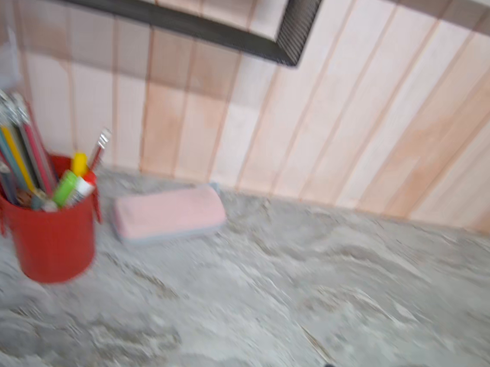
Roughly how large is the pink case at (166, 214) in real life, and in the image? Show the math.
Physical span ≈ 16.3 cm
Edge pixels: (114, 223), (222, 206)
Apparent span = √((222 - 114)² + (223 - 206)²) = 109 px
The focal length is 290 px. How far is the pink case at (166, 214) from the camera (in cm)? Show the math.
Distance from the camera = focal length · physical span / apparent span = 290 · 16.3 / 109 = 43.4 cm
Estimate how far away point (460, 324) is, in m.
0.456
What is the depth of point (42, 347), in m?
0.300
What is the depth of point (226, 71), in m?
0.447
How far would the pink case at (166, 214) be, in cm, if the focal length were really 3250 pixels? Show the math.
Distance from the camera = focal length · physical span / apparent span = 3250 · 16.3 / 109 = 486.0 cm
